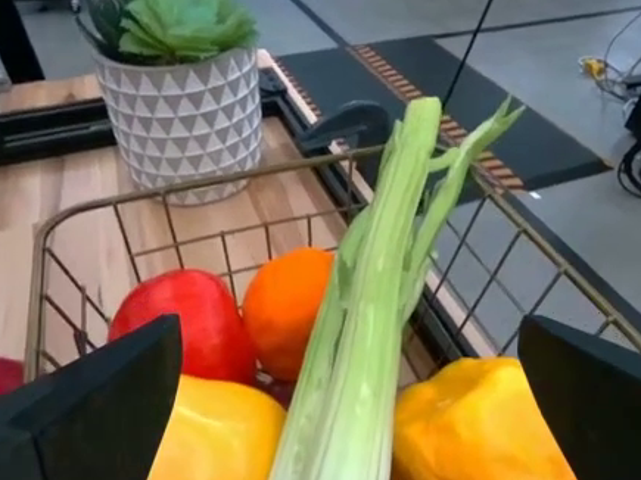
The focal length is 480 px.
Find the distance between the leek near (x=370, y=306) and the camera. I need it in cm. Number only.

18.6

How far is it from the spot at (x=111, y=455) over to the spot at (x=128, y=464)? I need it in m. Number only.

0.008

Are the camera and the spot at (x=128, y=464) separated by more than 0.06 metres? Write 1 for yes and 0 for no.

1

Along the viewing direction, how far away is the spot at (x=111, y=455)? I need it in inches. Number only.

2.8

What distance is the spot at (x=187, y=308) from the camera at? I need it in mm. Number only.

221

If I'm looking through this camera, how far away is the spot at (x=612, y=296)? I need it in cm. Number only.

140.1

